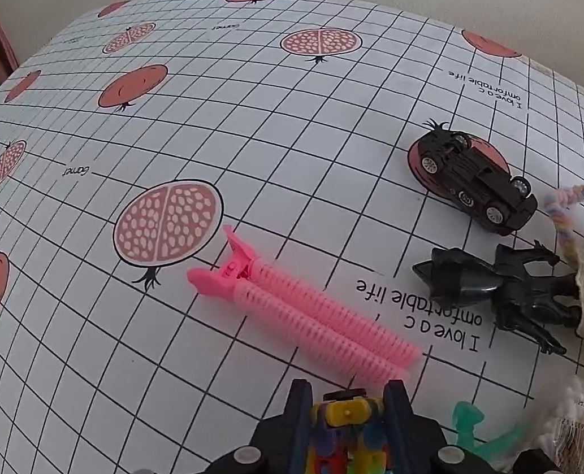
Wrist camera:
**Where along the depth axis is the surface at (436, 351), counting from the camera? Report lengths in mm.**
153 millimetres

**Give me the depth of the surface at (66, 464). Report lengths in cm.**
13.3 centimetres

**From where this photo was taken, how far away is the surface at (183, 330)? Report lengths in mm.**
168 millimetres

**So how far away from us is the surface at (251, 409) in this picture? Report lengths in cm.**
14.6 centimetres

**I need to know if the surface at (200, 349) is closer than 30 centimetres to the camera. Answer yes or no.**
yes

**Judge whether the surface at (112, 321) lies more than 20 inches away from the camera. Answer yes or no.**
no

